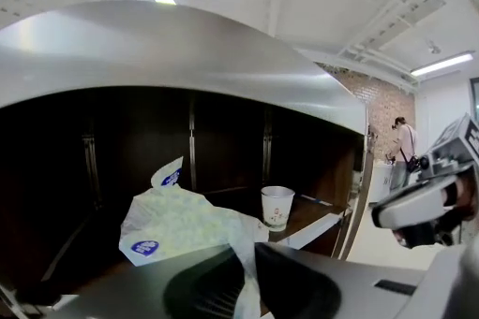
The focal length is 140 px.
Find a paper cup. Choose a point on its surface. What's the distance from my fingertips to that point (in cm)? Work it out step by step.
Where the fingertips would meet: at (251, 239), depth ≈ 11.0 cm
Paper cup: at (276, 205), depth ≈ 28.3 cm
Forward = object depth - fingertip depth = 28.3 - 11.0 = 17.3 cm
Right of the fingertips ≈ 6.4 cm
Down from the fingertips ≈ 1.1 cm
Straight-line distance = √(forward² + right² + down²) = √(17.3² + 6.4² + 1.1²) = 18.5 cm
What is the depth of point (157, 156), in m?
0.433
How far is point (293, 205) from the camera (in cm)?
42.7
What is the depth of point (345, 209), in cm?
38.4
